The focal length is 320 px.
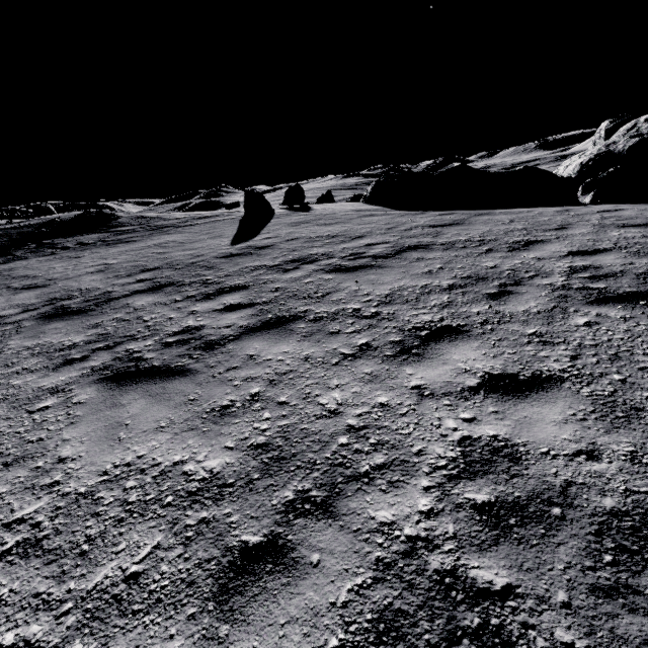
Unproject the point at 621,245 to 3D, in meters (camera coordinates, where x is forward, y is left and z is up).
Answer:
(5.38, -4.94, 1.30)

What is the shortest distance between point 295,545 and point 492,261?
5.38m

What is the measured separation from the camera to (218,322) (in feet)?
16.0

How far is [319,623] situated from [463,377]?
6.86 feet

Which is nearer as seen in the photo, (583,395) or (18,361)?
(583,395)

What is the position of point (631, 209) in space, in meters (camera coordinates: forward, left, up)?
(7.82, -7.42, 2.78)

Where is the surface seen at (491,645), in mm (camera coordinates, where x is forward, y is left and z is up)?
(1313, -679, -1303)

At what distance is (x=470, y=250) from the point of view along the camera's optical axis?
20.9 ft

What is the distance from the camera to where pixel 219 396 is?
316 centimetres

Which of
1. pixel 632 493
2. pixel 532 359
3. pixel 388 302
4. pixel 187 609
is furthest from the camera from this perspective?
pixel 388 302

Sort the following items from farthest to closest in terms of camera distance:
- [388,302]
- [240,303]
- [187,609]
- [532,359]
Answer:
[240,303], [388,302], [532,359], [187,609]

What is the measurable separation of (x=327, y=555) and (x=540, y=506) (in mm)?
1190

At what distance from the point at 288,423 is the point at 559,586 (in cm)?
185

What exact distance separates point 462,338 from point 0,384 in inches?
223

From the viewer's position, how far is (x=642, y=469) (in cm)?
189

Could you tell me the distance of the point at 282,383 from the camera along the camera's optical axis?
321 cm

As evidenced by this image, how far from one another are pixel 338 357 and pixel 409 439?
1324mm

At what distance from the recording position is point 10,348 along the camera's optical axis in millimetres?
5184

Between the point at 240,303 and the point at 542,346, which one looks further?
the point at 240,303

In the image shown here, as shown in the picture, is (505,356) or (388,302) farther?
(388,302)

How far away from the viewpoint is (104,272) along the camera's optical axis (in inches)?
373

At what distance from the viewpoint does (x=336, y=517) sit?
1891 mm

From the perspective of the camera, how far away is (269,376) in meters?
3.36
